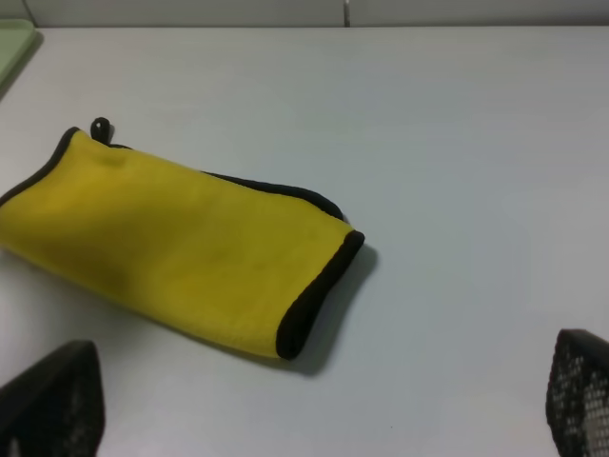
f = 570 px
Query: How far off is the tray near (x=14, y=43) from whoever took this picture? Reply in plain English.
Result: The tray near (x=14, y=43) sits about 63.0 cm away.
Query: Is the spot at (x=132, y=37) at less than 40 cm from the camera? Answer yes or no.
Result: No.
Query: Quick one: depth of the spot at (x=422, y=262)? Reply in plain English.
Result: I'd estimate 40.2 cm.
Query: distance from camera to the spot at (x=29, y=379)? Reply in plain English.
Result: About 9.9 cm from the camera.
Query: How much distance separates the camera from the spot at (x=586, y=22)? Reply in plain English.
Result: That's 56.1 cm.
